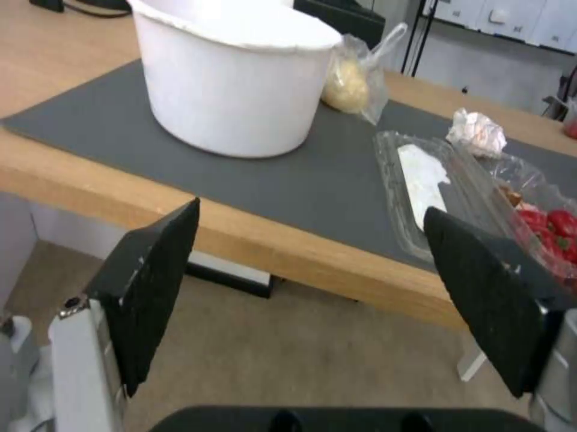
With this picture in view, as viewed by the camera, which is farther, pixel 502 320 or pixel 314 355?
pixel 314 355

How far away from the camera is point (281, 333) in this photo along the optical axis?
1.106m

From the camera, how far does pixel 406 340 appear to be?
3.931 ft

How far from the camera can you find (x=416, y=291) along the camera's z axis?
22.8 centimetres

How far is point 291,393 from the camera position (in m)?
0.960

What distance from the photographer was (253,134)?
0.280 metres

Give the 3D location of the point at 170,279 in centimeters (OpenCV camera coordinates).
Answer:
(-4.0, 1.6, 10.1)

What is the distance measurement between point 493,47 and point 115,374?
371.9 cm

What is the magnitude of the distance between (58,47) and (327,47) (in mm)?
372

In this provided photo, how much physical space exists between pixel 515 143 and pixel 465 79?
3.019 m

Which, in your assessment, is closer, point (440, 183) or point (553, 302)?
point (553, 302)

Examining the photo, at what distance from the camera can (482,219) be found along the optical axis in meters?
0.288

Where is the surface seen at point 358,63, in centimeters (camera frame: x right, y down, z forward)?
(11.3, -18.4, 46.4)

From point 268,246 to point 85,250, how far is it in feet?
4.126

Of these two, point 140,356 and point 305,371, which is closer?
point 140,356

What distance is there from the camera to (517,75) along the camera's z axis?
2.932m

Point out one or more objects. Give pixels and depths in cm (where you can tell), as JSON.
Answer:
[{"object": "crumpled tissue", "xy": [476, 133], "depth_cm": 42.8}, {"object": "open clear hinged box", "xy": [421, 185]}, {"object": "knotted clear bag", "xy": [356, 77]}]

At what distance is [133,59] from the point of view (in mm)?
425
